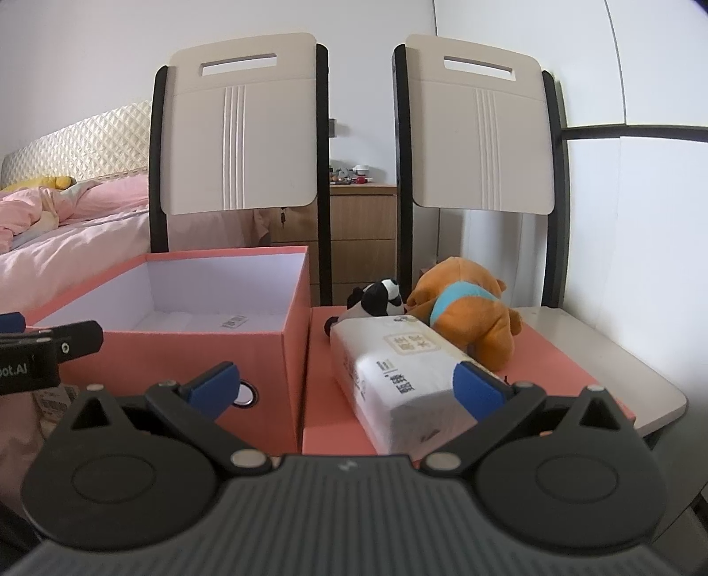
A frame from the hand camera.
| the spot at pixel (438,25) z-depth (cm) | 109.5 |
| the spot at pixel (392,118)-the spot at pixel (562,230) closer to camera | spot at pixel (562,230) |
| camera proximity the spot at pixel (295,102) vs the spot at pixel (382,255) | spot at pixel (295,102) |
| the spot at pixel (257,224) vs the spot at pixel (567,72) farther | spot at pixel (257,224) |
